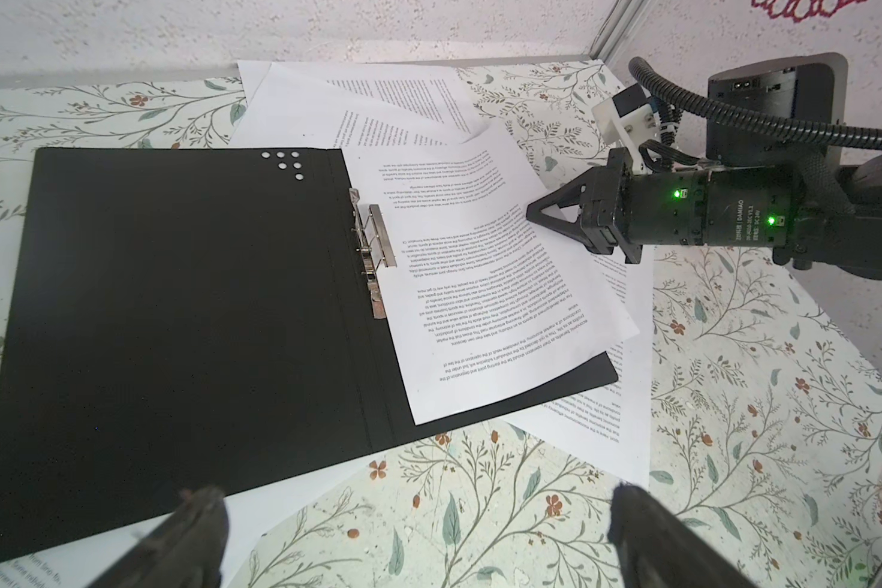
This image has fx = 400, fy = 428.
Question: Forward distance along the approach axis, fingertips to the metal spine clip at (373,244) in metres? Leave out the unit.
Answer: 0.314

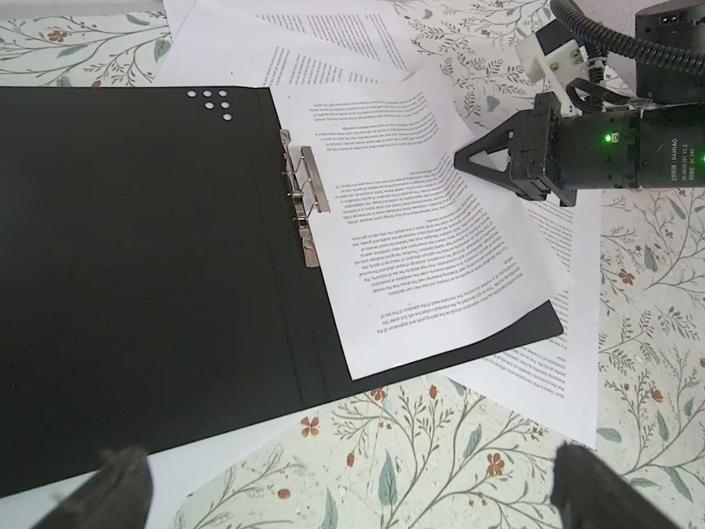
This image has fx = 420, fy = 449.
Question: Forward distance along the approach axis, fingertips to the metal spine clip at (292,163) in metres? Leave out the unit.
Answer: 0.333

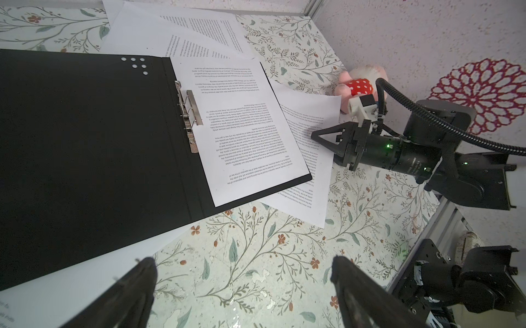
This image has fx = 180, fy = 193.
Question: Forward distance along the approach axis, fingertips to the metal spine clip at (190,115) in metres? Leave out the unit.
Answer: 0.277

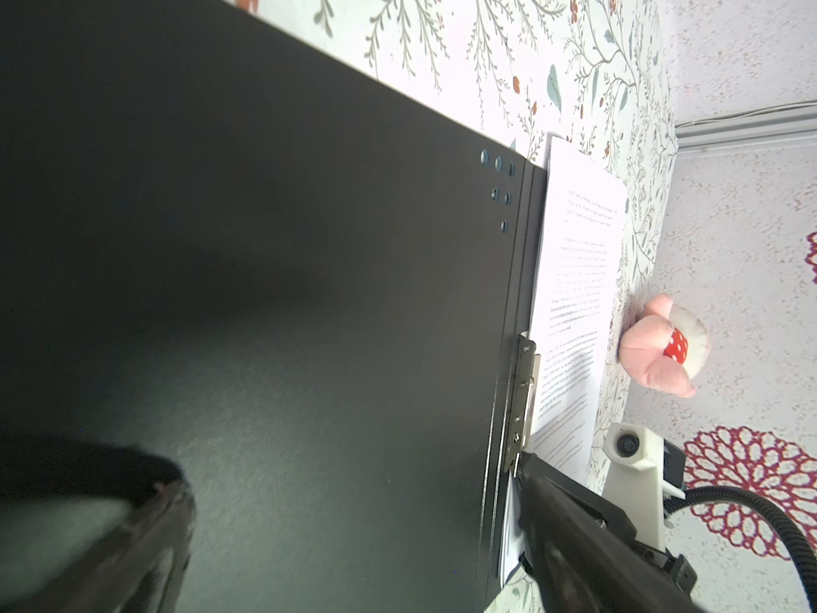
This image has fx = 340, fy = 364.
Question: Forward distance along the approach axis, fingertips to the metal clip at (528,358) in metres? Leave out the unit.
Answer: 0.130

